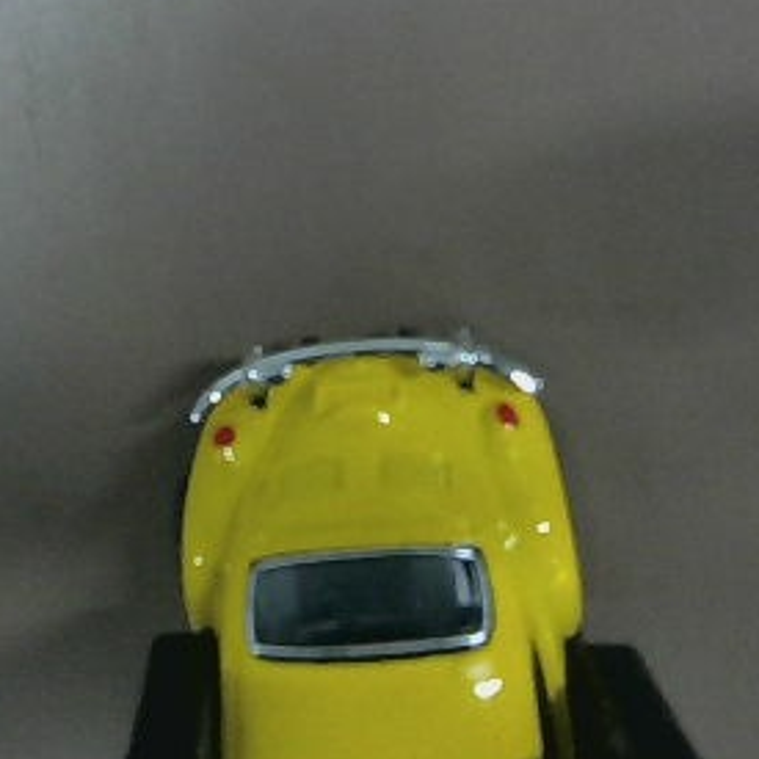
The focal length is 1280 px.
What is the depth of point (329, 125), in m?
0.158
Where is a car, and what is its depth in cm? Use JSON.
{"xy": [379, 550], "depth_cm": 13.1}
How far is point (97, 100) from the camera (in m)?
0.161
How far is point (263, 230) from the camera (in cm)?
16.2
